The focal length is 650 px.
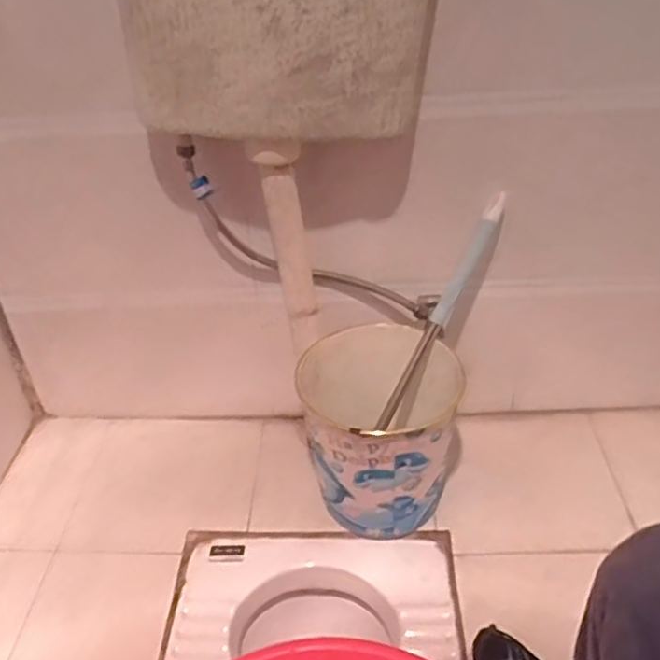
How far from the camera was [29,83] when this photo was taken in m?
0.943

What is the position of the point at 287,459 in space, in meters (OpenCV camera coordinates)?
(-0.081, 0.245, 1.231)

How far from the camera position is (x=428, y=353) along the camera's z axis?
1101 millimetres

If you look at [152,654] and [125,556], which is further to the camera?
[125,556]

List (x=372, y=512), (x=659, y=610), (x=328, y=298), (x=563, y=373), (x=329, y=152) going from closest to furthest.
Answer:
(x=659, y=610) < (x=329, y=152) < (x=372, y=512) < (x=328, y=298) < (x=563, y=373)

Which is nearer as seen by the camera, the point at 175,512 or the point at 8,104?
the point at 8,104

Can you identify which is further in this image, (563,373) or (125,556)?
(563,373)

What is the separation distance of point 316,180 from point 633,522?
2.513 feet

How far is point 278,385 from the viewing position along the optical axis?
1.276m

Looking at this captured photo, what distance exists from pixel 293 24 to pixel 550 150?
0.423 metres

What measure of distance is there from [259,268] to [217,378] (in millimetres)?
287

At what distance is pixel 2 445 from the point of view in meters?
1.210

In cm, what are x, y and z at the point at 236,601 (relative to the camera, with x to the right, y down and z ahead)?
(-14.4, 41.8, 100.2)

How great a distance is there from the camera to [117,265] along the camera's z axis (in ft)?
3.717

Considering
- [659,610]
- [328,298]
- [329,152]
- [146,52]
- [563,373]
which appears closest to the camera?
[659,610]

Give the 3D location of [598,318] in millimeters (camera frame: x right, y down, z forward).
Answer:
(489, -20, 1199)

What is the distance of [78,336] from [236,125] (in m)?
0.578

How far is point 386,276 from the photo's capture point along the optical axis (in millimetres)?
1117

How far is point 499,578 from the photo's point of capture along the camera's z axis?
102.2 cm

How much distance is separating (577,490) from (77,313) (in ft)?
3.083

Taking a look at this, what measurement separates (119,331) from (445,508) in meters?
0.668

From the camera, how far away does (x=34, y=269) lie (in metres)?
1.129

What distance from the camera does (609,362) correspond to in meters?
1.267
